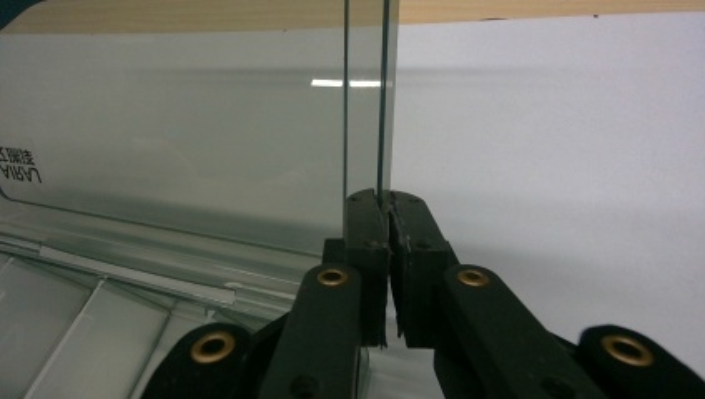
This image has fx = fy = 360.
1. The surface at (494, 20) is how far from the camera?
about 8.9 inches
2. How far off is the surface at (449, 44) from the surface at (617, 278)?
about 6.2 inches
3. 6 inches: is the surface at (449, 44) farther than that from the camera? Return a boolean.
true
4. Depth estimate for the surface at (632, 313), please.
about 5.0 inches
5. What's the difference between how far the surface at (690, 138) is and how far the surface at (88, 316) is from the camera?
about 1.2 inches
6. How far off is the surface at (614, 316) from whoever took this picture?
about 5.0 inches
